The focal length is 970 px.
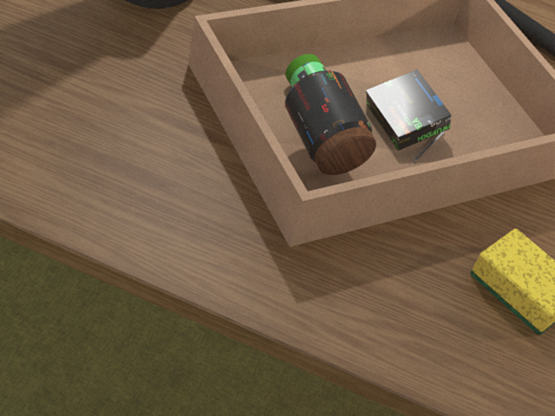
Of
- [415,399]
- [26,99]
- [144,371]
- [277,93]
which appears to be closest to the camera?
[415,399]

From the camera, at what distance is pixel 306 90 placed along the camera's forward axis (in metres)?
1.057

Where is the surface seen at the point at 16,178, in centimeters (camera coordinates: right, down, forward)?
(-27.8, -3.2, 103.6)

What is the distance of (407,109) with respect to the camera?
116.0 cm

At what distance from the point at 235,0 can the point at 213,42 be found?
0.201 m

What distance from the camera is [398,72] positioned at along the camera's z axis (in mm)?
1255

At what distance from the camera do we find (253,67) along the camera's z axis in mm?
1214

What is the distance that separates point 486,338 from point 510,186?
22.2 cm

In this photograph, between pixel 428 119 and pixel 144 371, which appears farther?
pixel 144 371

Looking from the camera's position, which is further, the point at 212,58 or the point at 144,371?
the point at 144,371

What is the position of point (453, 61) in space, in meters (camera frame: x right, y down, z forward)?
(0.233, -0.195, 1.290)

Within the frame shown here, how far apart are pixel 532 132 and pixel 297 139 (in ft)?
1.015

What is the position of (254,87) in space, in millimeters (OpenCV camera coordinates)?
(-28, -148, 1190)

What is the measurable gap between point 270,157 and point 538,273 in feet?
1.013

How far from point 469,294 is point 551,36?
18.39 inches

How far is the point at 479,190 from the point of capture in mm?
1121

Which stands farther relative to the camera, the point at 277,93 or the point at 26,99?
the point at 277,93

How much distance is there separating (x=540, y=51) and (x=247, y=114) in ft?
1.630

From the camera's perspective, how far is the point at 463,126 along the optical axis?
1.208 meters

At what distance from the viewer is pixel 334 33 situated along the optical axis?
1256 mm

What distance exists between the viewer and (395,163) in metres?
1.144

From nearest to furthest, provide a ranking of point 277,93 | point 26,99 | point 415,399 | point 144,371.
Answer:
point 415,399 < point 26,99 < point 277,93 < point 144,371

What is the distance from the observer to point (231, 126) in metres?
1.114
